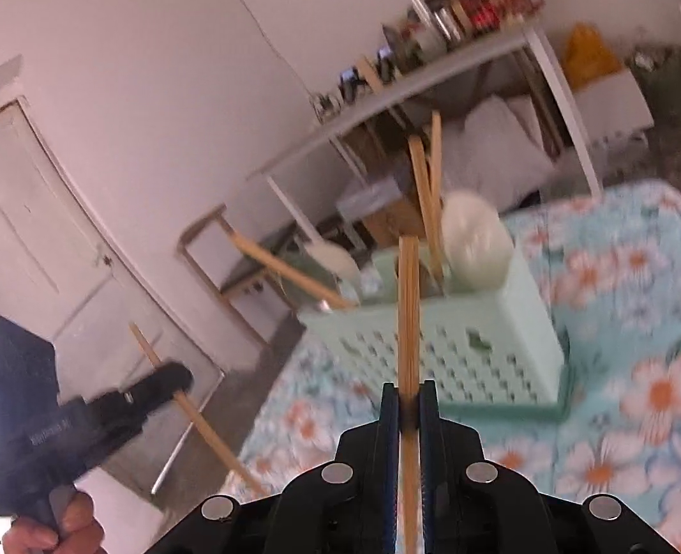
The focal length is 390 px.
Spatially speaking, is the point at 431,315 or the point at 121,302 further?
the point at 121,302

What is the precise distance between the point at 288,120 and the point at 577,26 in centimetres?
180.9

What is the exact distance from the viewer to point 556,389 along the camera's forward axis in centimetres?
23.3

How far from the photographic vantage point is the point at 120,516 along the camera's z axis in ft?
4.112

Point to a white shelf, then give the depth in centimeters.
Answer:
(435,71), 97.0 centimeters

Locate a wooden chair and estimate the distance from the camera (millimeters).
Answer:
(246, 283), 1616 millimeters

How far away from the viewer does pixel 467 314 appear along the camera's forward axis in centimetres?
20.9

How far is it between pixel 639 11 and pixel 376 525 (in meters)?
2.316

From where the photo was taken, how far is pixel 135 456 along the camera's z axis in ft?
5.146

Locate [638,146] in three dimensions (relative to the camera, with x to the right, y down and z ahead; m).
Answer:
(1.035, -0.501, 1.050)

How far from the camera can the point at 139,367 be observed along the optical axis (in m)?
1.699

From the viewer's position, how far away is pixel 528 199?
1.456 metres

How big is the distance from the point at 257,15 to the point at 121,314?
2.144 metres

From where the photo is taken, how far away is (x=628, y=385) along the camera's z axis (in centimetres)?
19.4

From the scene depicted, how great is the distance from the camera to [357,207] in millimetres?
1583

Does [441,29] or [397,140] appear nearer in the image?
[441,29]

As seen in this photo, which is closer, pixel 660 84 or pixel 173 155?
pixel 660 84

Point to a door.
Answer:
(2, 239)

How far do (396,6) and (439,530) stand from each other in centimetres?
244.0

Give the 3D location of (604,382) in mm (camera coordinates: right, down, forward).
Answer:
(173, 70, 210)

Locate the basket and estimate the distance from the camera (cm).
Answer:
(468, 352), 23.4 cm
